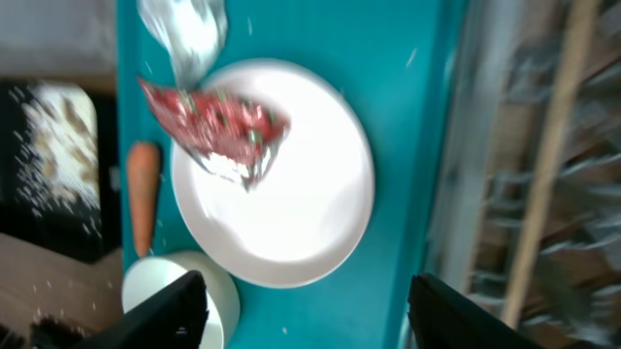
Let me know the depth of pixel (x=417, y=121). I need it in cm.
Around 23.0 centimeters.
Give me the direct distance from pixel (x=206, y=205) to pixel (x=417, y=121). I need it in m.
Around 0.207 meters.
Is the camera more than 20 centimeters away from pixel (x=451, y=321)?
Nope.
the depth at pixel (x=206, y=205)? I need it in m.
Around 0.307 meters.
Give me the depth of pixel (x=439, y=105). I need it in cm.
Around 21.6 centimeters.
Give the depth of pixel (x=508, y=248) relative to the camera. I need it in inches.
Around 8.4 inches.
